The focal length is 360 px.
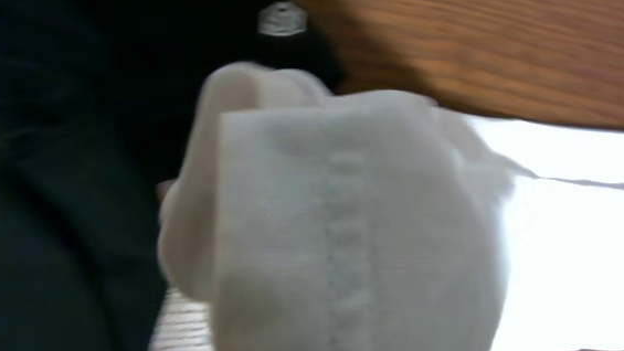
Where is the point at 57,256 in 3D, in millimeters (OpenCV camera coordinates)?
(-109, 35, 158)

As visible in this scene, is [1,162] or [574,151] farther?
[574,151]

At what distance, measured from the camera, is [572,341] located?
0.815 ft

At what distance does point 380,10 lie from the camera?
0.198 meters

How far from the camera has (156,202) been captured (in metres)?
0.174

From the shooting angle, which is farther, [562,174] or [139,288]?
[562,174]

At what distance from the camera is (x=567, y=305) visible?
24.4 cm

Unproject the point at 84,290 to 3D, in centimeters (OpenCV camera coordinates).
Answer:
(-10.2, 5.2, 16.5)

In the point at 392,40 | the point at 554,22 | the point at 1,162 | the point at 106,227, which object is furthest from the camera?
the point at 554,22

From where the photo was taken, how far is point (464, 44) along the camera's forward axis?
0.695 ft

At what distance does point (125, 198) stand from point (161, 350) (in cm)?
8.4

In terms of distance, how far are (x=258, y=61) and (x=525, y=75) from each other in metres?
0.171

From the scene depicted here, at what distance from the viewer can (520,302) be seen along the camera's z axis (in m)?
0.235

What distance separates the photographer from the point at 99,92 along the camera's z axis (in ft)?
0.484

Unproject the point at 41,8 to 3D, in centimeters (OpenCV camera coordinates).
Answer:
(-9.9, -6.1, 13.4)

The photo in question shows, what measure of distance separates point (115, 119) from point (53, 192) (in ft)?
0.132

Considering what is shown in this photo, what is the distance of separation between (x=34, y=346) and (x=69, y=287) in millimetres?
29

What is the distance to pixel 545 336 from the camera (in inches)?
9.54

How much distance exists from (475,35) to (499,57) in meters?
0.022

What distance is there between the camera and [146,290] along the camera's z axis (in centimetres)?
17.7

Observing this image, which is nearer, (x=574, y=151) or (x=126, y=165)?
(x=126, y=165)

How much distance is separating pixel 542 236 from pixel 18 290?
28.9 cm

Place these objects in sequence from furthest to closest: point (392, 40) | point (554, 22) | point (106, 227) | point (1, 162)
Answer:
point (554, 22) > point (392, 40) > point (106, 227) > point (1, 162)
